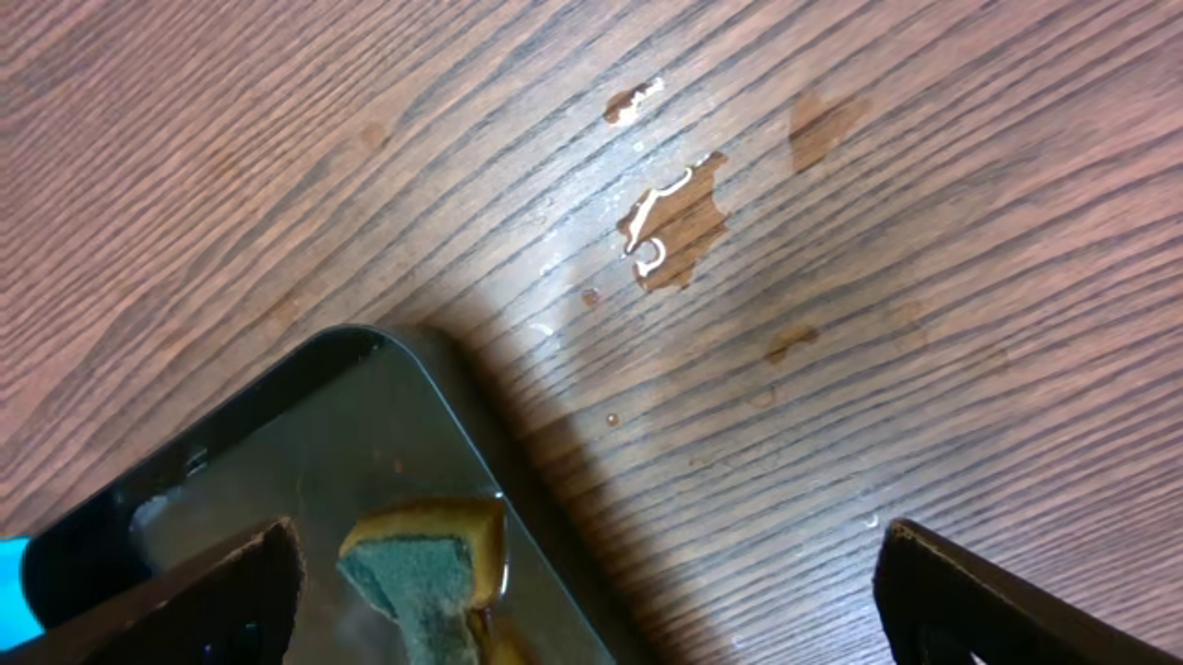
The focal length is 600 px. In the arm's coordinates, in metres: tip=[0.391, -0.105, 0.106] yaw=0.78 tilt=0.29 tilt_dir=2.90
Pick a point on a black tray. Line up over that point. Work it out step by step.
Black tray: pixel (359, 431)
Going straight down, the gripper lands at: (639, 375)
Gap right in the picture: about -0.102 m
Gap up in the picture: about -0.025 m
Picture right, in the arm's axes = (cos(yaw), sin(yaw)) = (cos(0.78), sin(0.78)) = (0.711, 0.703)
Picture up, in the arm's axes = (-sin(yaw), cos(yaw)) = (-0.703, 0.711)
Move = gap right * picture right + gap up * picture up = -0.102 * (0.711, 0.703) + (-0.025) * (-0.703, 0.711) = (-0.055, -0.089) m
Target = tip + move = (0.391, -0.105) + (-0.055, -0.089) = (0.336, -0.194) m
Distance to move = sqrt((-0.055)^2 + (-0.089)^2) = 0.105 m
Lined up before moving (within 0.02 m)? 0.105 >= 0.02, so no
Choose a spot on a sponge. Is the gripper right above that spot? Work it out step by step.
Sponge: pixel (420, 562)
Going straight down, the gripper lands at: (639, 375)
Gap right in the picture: about -0.067 m
Gap up in the picture: about -0.058 m
Picture right, in the arm's axes = (cos(yaw), sin(yaw)) = (cos(0.78), sin(0.78)) = (0.711, 0.703)
Picture up, in the arm's axes = (-sin(yaw), cos(yaw)) = (-0.703, 0.711)
Move = gap right * picture right + gap up * picture up = -0.067 * (0.711, 0.703) + (-0.058) * (-0.703, 0.711) = (-0.007, -0.088) m
Target = tip + move = (0.391, -0.105) + (-0.007, -0.088) = (0.384, -0.193) m
Distance to move = sqrt((-0.007)^2 + (-0.088)^2) = 0.088 m
Lined up (within 0.02 m)? 0.088 >= 0.02, so no
